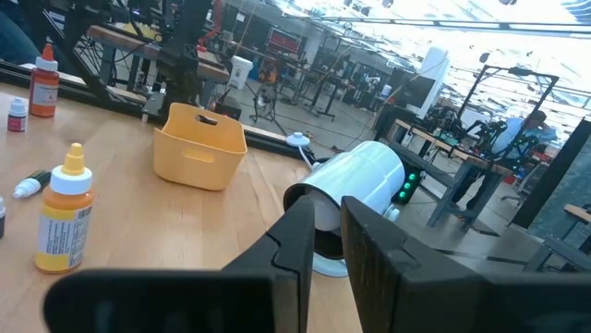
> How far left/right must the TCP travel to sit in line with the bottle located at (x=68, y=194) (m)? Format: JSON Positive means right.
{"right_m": -0.187}
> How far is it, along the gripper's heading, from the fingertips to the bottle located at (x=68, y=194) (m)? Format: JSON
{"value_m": 0.114}
